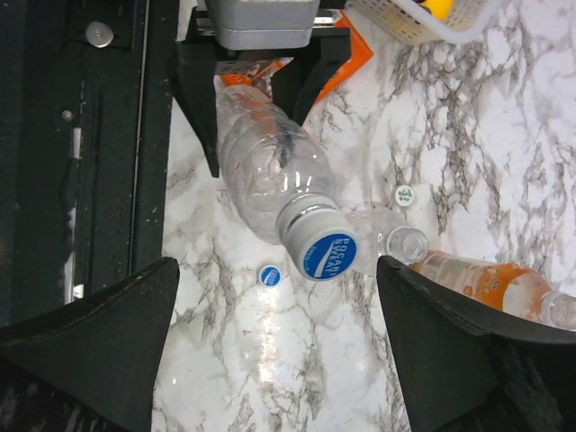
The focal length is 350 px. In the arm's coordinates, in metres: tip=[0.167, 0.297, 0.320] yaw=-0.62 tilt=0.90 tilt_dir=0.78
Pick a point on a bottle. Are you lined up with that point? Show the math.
Bottle: pixel (276, 173)
Going straight down, the gripper lands at: (233, 236)
Gap right in the picture ≈ 0.006 m
Gap up in the picture ≈ 0.042 m
Picture right, in the arm's axes = (cos(yaw), sin(yaw)) = (cos(-0.62), sin(-0.62)) = (0.814, -0.581)
Picture up, in the arm's axes = (-sin(yaw), cos(yaw)) = (0.581, 0.814)
Move = gap right * picture right + gap up * picture up = 0.006 * (0.814, -0.581) + 0.042 * (0.581, 0.814) = (0.029, 0.031) m
Goal = tip + move = (0.167, 0.297) + (0.029, 0.031) = (0.196, 0.328) m
Distance to move = sqrt(0.029^2 + 0.031^2) = 0.042 m
Lined up (within 0.02 m)? 0.042 >= 0.02, so no
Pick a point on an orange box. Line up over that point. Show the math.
Orange box: pixel (361, 53)
Going straight down, the gripper lands at: (233, 236)
Gap right in the picture ≈ 0.162 m
Gap up in the picture ≈ 0.235 m
Picture right, in the arm's axes = (cos(yaw), sin(yaw)) = (cos(-0.62), sin(-0.62)) = (0.814, -0.581)
Picture up, in the arm's axes = (-sin(yaw), cos(yaw)) = (0.581, 0.814)
Move = gap right * picture right + gap up * picture up = 0.162 * (0.814, -0.581) + 0.235 * (0.581, 0.814) = (0.268, 0.097) m
Goal = tip + move = (0.167, 0.297) + (0.268, 0.097) = (0.435, 0.394) m
Distance to move = sqrt(0.268^2 + 0.097^2) = 0.285 m
Lined up to begin with (within 0.02 m)? 0.285 >= 0.02, so no
